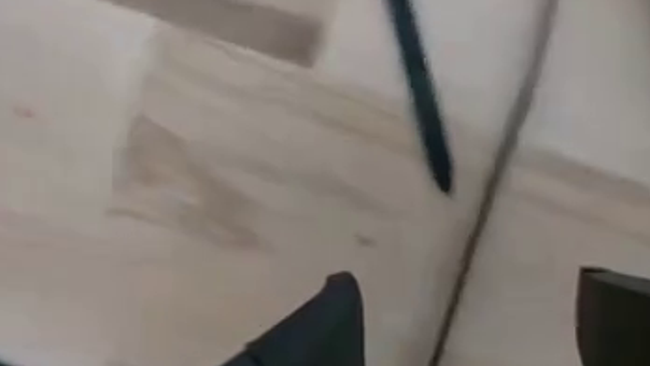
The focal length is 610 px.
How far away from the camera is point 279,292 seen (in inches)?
5.00

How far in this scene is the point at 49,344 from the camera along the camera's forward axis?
0.132m

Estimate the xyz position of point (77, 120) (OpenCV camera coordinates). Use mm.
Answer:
(-48, -12, 128)

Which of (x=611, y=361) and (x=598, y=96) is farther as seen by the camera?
(x=598, y=96)

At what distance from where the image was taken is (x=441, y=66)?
120mm

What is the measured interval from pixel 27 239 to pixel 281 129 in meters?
0.056

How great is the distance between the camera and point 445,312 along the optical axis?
0.407ft

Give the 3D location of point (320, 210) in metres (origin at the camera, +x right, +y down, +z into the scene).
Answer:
(-0.001, 0.006, 0.125)

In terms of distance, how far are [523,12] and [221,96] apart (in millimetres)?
63

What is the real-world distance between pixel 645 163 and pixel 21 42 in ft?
0.420

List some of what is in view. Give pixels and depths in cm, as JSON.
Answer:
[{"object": "dark flat strip", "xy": [408, 32], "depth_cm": 12.1}]

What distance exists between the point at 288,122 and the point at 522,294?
0.060 meters

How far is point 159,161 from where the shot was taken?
127 millimetres

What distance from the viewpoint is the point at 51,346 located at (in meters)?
0.132

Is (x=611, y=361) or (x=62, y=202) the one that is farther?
(x=62, y=202)

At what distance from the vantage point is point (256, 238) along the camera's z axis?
127 mm

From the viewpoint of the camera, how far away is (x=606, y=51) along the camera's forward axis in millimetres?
117
